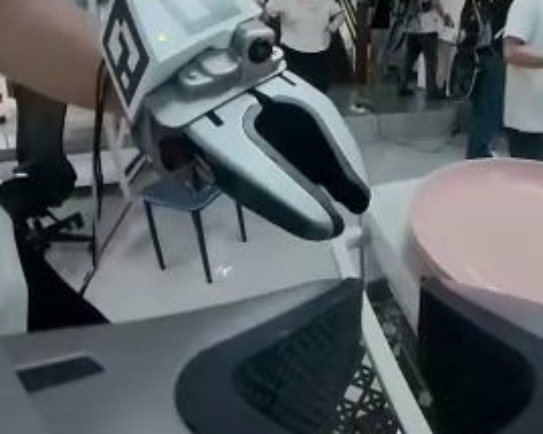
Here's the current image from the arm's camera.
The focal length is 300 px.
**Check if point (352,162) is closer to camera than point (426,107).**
Yes

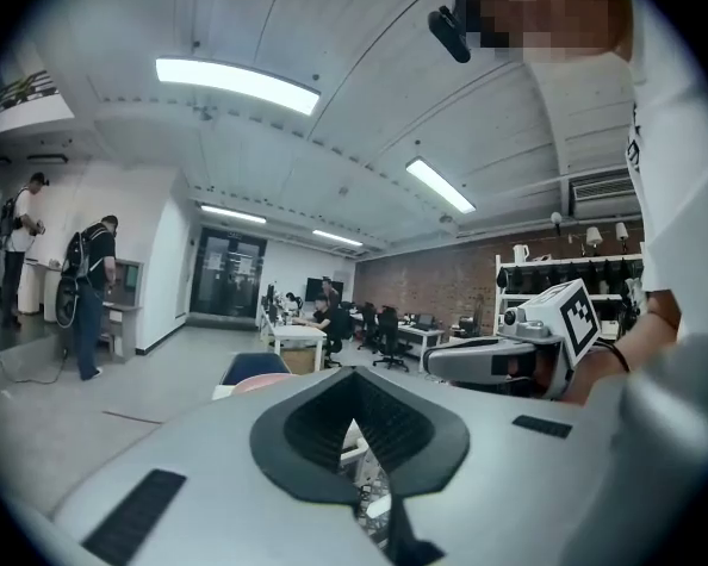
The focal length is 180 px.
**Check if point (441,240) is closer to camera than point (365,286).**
Yes

